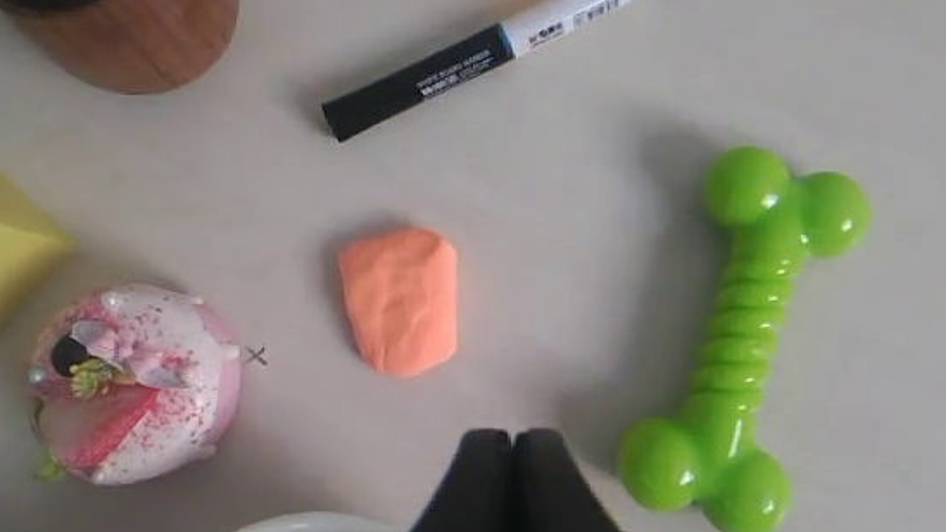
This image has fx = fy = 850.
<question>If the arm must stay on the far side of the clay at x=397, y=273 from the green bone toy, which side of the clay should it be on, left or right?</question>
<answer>Left.</answer>
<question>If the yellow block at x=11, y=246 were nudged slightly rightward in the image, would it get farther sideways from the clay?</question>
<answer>No.</answer>
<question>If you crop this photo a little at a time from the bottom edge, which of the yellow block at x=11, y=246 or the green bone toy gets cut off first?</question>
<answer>The green bone toy.</answer>
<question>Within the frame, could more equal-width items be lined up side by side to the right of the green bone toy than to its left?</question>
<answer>No.</answer>
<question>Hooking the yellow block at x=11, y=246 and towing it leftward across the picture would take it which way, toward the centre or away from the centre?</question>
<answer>Away from the centre.</answer>
